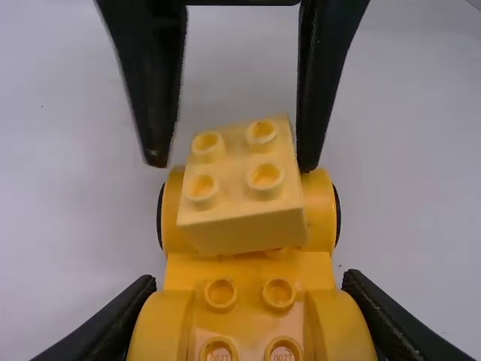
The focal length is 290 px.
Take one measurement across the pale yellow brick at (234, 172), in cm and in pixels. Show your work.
Actual size: about 3.9 cm
Opposite edges: (229, 126), (245, 252)
Size in pixels = sqrt((245 - 229)^2 + (252 - 126)^2) = 127 px
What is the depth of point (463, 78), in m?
0.20
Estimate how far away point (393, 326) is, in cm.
6.2
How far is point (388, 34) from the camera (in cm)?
24.9
